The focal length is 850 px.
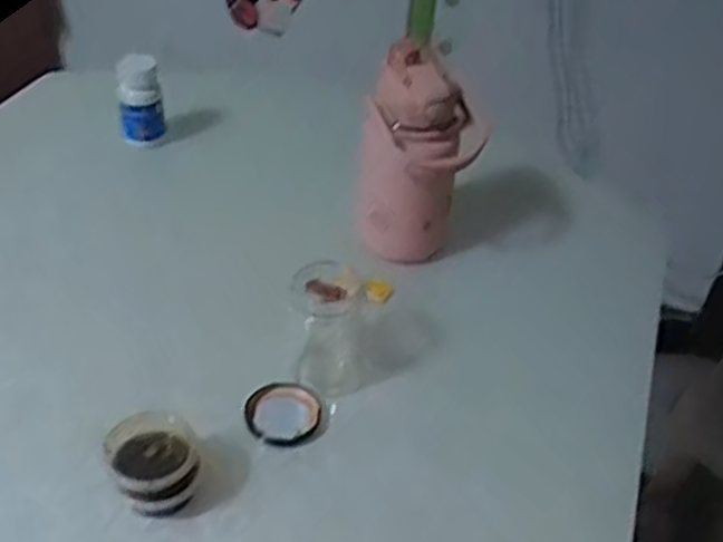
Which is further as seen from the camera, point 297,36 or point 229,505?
point 297,36

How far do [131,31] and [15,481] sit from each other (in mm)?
1496

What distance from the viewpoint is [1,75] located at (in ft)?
6.520

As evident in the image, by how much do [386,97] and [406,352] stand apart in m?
0.253

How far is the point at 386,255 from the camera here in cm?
89.4

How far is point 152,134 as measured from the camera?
1.017 metres

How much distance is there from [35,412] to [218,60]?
1.363 m

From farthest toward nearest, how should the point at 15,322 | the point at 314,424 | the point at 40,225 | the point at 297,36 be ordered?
the point at 297,36, the point at 40,225, the point at 15,322, the point at 314,424

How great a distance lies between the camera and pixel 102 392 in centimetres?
76.0

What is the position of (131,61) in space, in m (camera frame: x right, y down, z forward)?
(-0.275, -0.249, 1.015)

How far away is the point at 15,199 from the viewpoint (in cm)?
94.0

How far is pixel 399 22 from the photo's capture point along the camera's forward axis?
68.00 inches

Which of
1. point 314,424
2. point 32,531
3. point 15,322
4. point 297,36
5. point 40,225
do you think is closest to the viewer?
point 32,531

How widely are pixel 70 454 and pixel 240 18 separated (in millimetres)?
1355

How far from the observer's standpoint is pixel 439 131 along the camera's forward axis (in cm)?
82.4

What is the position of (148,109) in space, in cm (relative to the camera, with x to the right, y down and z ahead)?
(-24.8, -18.8, 99.5)

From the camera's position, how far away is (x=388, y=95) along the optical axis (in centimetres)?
83.5

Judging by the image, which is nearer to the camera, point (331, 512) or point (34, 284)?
point (331, 512)

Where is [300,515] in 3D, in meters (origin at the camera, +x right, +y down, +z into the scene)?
(-0.048, 0.194, 0.672)

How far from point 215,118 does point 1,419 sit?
1.532ft

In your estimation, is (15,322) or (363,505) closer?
(363,505)

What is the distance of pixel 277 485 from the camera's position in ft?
2.264

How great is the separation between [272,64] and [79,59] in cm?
48.0
